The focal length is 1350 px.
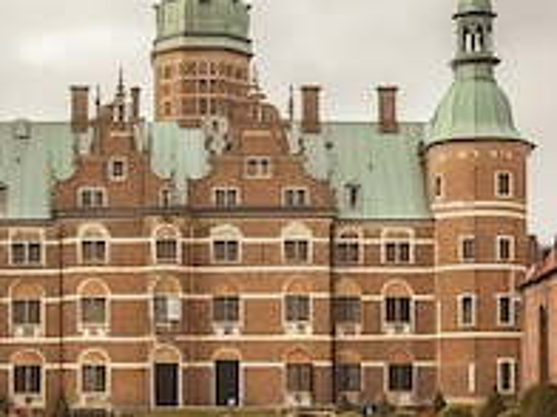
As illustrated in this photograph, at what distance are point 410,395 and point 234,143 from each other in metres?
14.6

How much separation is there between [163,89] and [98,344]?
57.2 ft

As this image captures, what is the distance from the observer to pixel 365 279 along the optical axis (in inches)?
2564

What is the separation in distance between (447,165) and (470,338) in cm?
828

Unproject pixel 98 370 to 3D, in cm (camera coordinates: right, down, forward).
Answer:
(-853, 765, 6314)

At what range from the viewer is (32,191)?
216 ft

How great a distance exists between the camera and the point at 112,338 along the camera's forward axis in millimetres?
63010

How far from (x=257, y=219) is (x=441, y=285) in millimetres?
9275

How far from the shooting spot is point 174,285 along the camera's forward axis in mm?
62892

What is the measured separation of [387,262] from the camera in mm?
65433

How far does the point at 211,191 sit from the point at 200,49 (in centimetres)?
1174

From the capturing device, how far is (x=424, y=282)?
65.4m

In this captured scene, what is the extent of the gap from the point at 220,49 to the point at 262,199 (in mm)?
12388

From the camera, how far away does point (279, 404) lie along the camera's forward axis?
63185 millimetres

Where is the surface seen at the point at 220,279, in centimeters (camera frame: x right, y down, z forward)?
(-277, 337, 6387)

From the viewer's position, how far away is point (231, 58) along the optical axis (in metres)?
73.5

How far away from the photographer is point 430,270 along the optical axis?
6558 centimetres

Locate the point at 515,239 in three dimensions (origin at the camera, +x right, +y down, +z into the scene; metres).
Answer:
(11.20, 1.51, 64.65)
